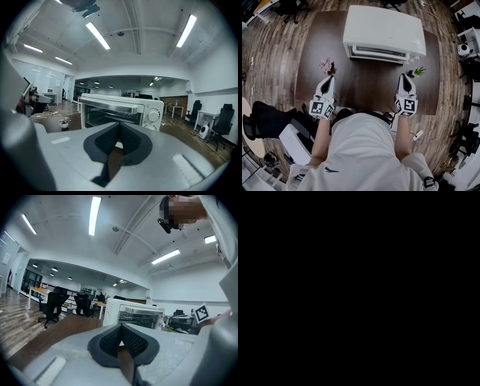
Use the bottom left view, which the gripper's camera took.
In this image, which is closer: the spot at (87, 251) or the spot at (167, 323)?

the spot at (167, 323)

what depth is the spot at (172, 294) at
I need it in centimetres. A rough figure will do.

226cm

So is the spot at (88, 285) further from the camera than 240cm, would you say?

yes

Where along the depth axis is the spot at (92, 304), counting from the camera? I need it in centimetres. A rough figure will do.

226cm

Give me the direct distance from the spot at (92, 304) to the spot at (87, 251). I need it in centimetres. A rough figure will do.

241cm

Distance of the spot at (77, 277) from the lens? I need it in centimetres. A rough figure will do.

351cm

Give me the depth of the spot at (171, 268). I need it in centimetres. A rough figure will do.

224cm

